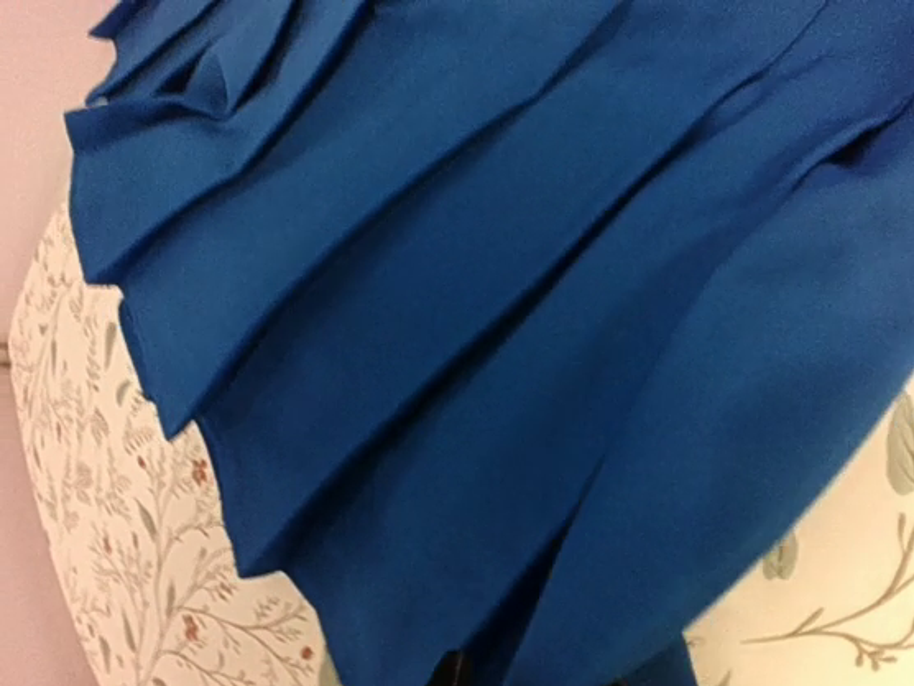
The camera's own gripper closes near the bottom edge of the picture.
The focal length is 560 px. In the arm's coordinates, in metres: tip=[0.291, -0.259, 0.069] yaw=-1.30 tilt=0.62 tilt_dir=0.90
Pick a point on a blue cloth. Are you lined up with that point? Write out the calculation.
Blue cloth: pixel (523, 296)
Going straight down, the gripper lands at: (523, 671)
Error right in the picture: about -0.025 m
Error up in the picture: about 0.081 m
Picture right, in the arm's axes = (cos(yaw), sin(yaw)) = (cos(-1.30), sin(-1.30)) = (0.267, -0.964)
Picture up, in the arm's axes = (-sin(yaw), cos(yaw)) = (0.964, 0.267)
Move = error right * picture right + error up * picture up = -0.025 * (0.267, -0.964) + 0.081 * (0.964, 0.267) = (0.071, 0.046) m
Target = tip + move = (0.291, -0.259) + (0.071, 0.046) = (0.362, -0.213) m
Length of the move = sqrt(0.071^2 + 0.046^2) = 0.085 m
Lined up (within 0.02 m)? 0.085 >= 0.02, so no
